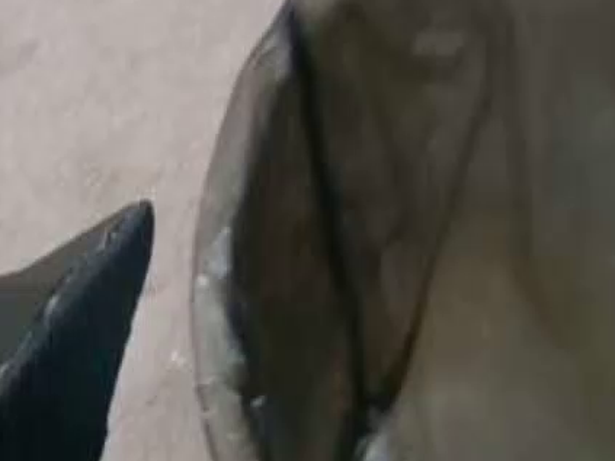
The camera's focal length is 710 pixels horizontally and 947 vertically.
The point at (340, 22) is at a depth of 0.262 m.
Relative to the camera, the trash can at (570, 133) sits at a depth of 0.315 m.
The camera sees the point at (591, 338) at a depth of 0.366 m.
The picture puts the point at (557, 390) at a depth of 0.394 m.
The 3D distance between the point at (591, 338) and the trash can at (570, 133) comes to 0.096 m.
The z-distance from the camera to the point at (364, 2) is 0.264 m.
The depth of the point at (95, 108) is 0.560 m.
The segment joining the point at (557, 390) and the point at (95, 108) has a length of 0.372 m.
